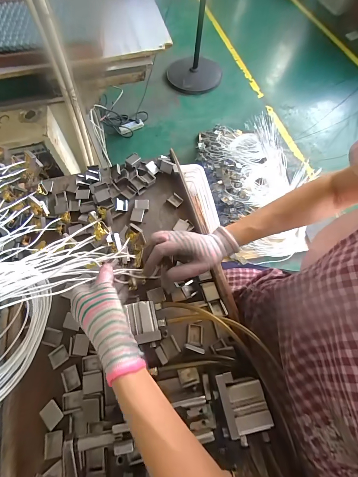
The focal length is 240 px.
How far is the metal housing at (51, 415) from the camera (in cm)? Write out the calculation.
Edges: (44, 406), (57, 424)
Actual size ≈ 3.6 cm
Size in pixels = sqrt((57 - 44)^2 + (424 - 406)^2) = 22 px
Distance from the camera = focal length * actual size / size in pixels = 240 * 3.6 / 22 = 39.3 cm
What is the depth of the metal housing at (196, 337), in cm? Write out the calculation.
Edges: (195, 323), (197, 353)
Actual size ≈ 5.1 cm
Size in pixels = sqrt((197 - 195)^2 + (353 - 323)^2) = 30 px
Distance from the camera = focal length * actual size / size in pixels = 240 * 5.1 / 30 = 40.8 cm
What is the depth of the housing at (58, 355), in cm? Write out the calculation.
Edges: (50, 363), (67, 352)
Actual size ≈ 3.6 cm
Size in pixels = sqrt((67 - 50)^2 + (363 - 352)^2) = 20 px
Distance from the camera = focal length * actual size / size in pixels = 240 * 3.6 / 20 = 43.2 cm
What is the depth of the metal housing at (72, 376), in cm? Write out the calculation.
Edges: (68, 366), (74, 390)
Actual size ≈ 4.1 cm
Size in pixels = sqrt((74 - 68)^2 + (390 - 366)^2) = 25 px
Distance from the camera = focal length * actual size / size in pixels = 240 * 4.1 / 25 = 39.4 cm
